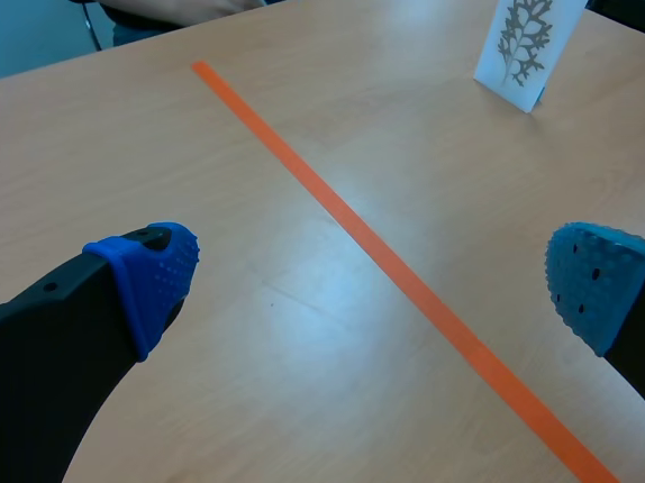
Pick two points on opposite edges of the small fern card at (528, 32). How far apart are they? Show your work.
Physical size ≈ 8.6 cm
Endpoints: (494, 16), (563, 49)
Size in pixels = √((563 − 494)² + (49 − 16)²) = 76 px
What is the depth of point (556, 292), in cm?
10.6
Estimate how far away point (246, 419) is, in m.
0.288
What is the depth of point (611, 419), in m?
0.296
